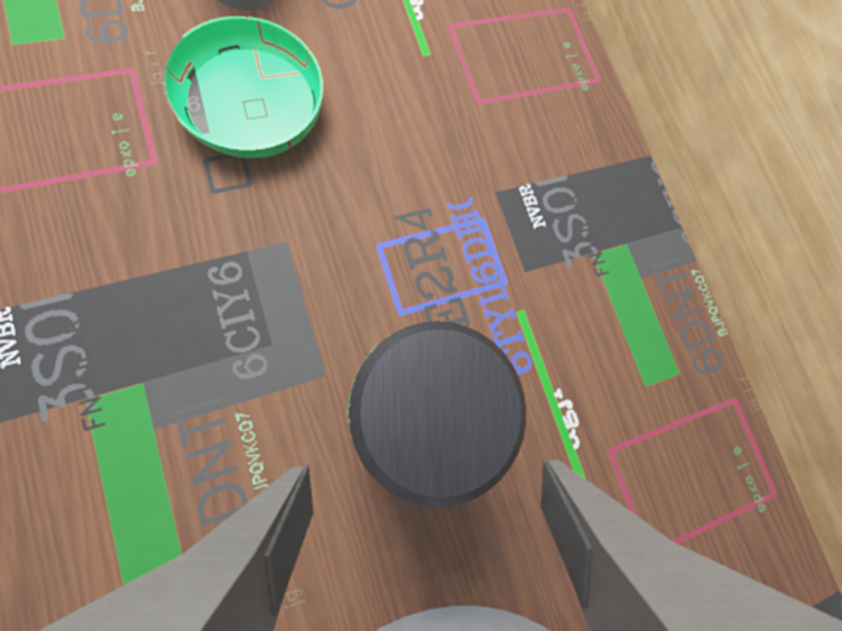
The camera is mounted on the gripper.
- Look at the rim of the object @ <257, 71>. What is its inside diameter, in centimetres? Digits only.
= 9.3
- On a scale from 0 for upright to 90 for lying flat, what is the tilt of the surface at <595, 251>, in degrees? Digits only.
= 90
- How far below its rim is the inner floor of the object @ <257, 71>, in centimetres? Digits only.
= 1.9
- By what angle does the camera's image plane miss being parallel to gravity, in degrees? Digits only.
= 75
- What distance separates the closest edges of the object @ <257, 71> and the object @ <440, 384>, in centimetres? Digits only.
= 14.6
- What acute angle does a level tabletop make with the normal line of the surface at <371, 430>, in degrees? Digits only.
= 90
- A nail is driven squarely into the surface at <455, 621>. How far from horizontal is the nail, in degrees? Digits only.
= 3
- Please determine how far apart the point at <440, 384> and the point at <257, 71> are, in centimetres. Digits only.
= 26.5
